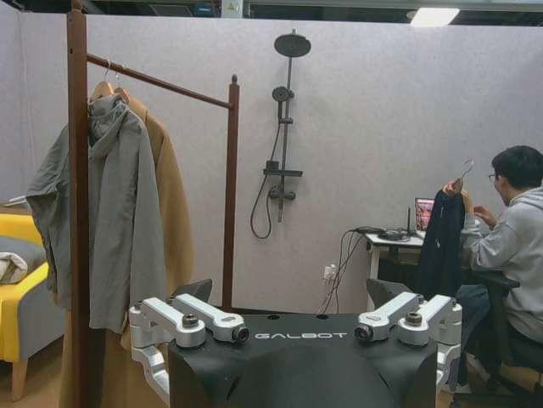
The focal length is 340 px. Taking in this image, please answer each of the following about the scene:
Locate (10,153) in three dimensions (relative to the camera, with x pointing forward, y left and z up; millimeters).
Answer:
(2468, 1961, 423)

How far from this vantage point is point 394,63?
234.5 cm

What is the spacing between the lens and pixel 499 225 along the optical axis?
4.644ft

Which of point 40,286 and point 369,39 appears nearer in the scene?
point 40,286

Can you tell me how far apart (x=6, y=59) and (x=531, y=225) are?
337.5 centimetres

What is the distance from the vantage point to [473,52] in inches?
90.50

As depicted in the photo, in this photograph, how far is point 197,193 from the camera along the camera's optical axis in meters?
2.54

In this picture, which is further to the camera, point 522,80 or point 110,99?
point 522,80

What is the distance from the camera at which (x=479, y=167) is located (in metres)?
2.37

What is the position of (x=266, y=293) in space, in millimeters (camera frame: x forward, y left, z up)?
(2583, 51, -645)

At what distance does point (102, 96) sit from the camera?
39.53 inches

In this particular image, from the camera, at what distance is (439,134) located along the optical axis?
2.37 metres

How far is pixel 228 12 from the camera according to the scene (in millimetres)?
3952

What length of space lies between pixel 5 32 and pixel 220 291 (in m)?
2.45

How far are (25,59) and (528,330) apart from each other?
3580 millimetres

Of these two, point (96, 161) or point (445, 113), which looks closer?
point (96, 161)

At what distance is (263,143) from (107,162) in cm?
160.6

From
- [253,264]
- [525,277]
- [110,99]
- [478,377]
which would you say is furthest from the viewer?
[253,264]

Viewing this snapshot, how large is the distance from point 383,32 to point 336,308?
2.02 meters

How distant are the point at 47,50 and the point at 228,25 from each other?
1.41 metres

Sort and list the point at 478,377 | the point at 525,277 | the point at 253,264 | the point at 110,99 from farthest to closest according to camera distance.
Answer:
the point at 253,264 > the point at 478,377 > the point at 525,277 > the point at 110,99

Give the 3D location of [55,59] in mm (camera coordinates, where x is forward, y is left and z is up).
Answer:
(2523, 1663, 1152)

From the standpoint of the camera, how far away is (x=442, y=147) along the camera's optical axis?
237.8cm
